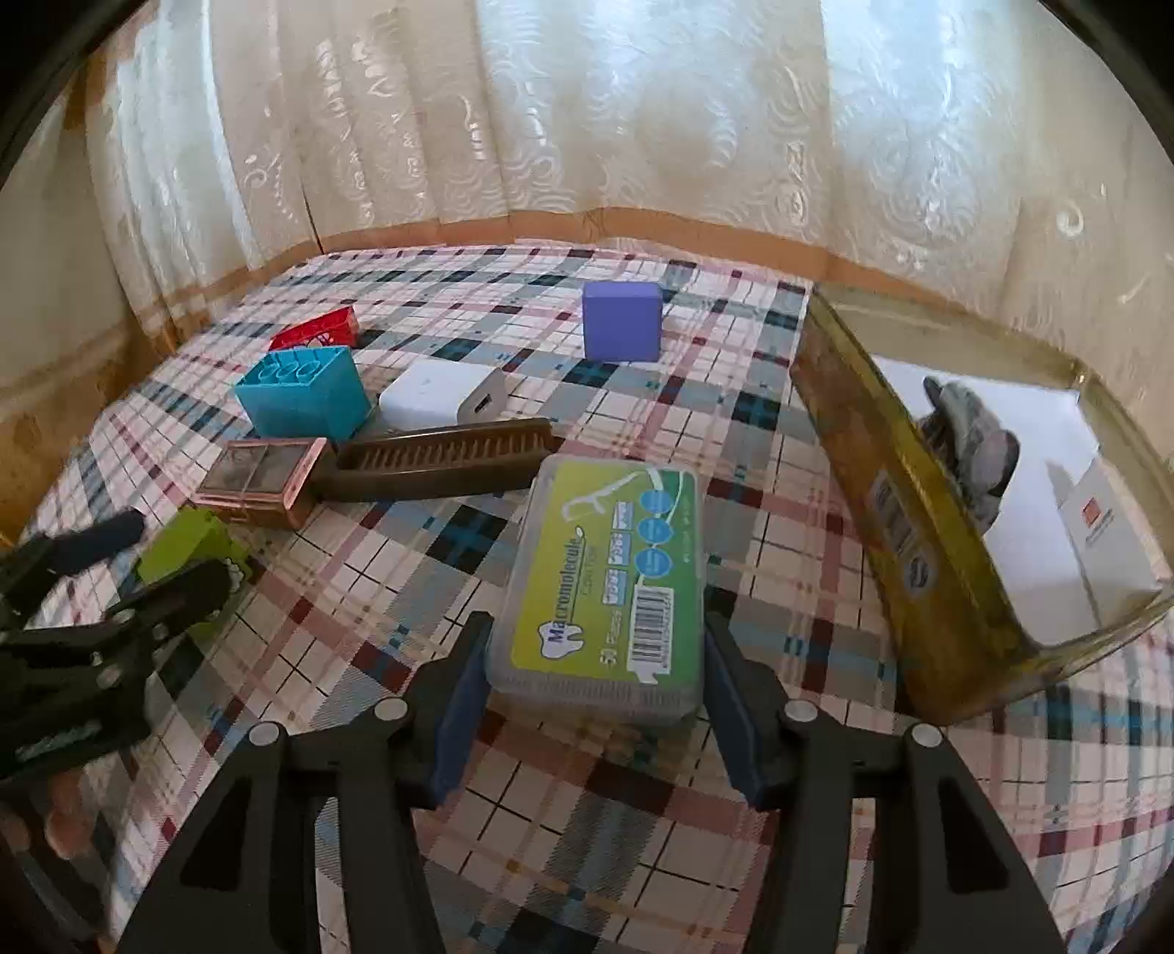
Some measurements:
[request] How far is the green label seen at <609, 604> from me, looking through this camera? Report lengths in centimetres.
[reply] 10.7 cm.
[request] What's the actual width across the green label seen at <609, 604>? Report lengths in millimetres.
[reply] 43 mm.
